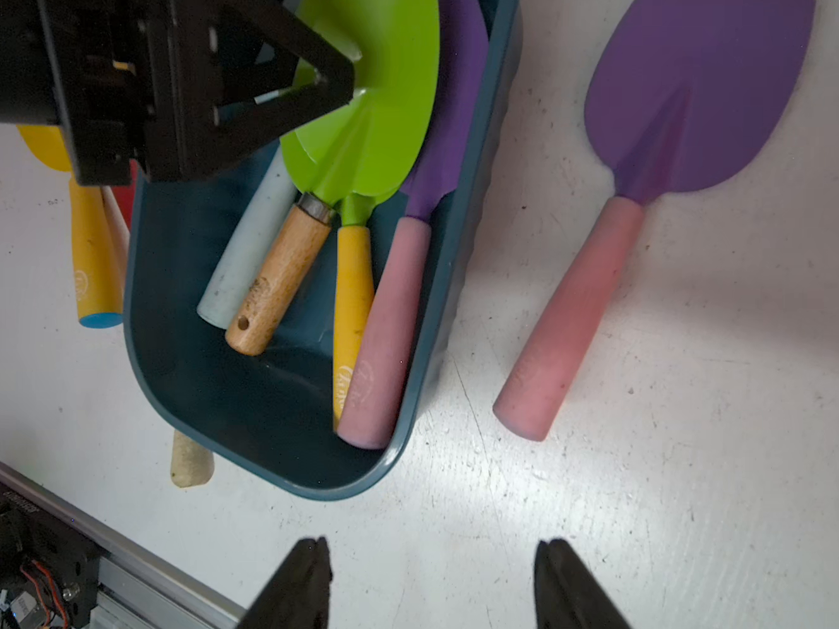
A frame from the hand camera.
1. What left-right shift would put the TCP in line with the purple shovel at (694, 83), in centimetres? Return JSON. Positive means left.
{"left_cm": -10.4}
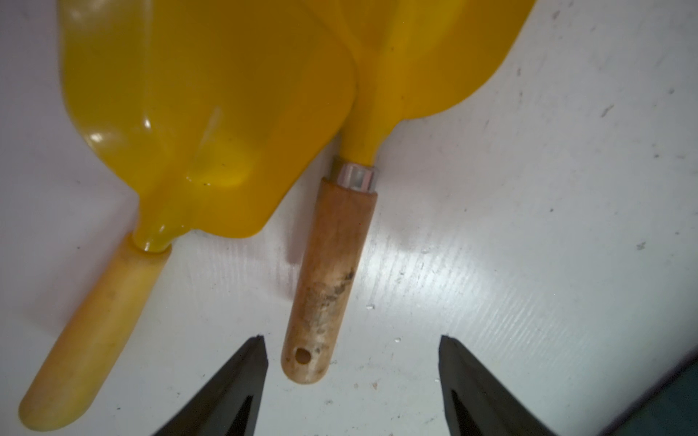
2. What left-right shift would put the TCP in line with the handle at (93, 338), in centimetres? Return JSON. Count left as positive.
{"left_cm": 10.8}
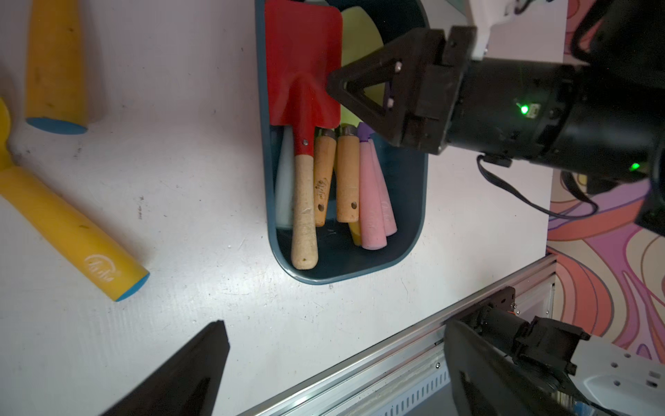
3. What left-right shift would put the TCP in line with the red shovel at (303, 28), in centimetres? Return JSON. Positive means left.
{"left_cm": 2.4}
